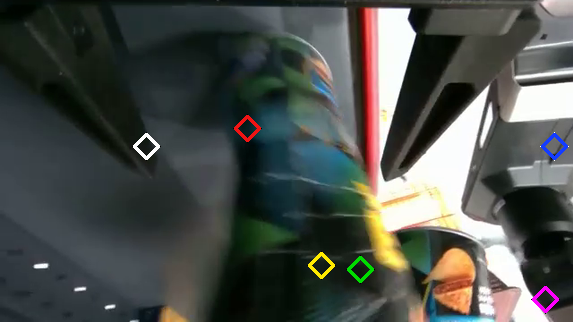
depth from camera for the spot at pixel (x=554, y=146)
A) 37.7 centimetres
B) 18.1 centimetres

A

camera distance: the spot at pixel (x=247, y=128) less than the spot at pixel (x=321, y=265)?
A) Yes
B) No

B

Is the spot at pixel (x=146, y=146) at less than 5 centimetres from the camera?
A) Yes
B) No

B

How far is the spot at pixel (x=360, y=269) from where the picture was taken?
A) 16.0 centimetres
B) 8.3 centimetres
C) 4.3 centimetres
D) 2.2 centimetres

B

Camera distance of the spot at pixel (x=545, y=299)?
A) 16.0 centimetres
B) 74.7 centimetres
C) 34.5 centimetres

C

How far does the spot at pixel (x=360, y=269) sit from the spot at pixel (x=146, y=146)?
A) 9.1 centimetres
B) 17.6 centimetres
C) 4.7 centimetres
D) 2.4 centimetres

A

